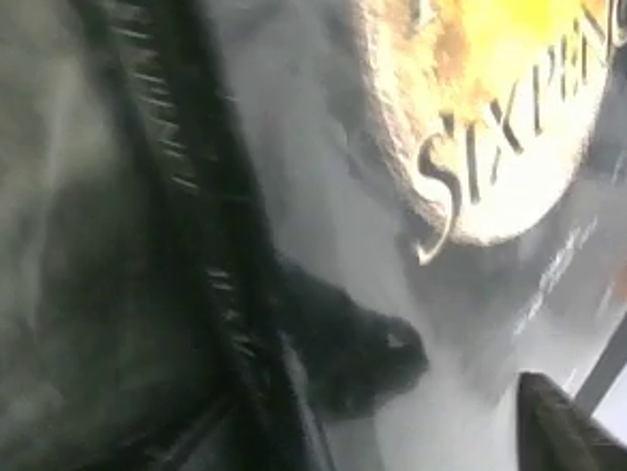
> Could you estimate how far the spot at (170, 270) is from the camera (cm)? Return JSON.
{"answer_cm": 12.2}
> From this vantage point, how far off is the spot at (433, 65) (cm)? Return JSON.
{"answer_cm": 11.6}
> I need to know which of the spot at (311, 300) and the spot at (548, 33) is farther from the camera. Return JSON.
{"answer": "spot at (548, 33)"}
